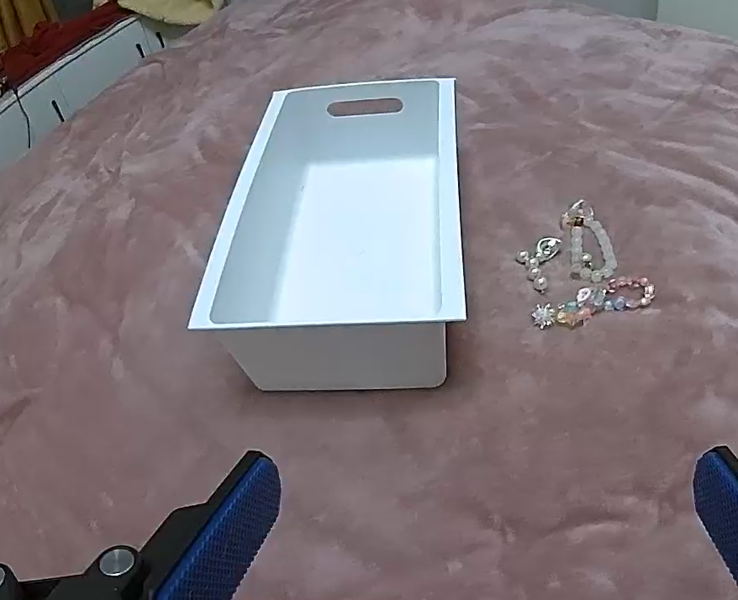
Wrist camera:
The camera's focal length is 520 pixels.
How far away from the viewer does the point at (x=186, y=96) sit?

863 mm

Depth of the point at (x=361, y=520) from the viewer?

332 mm

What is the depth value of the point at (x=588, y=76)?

617 mm

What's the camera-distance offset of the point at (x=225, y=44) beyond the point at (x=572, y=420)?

665 mm

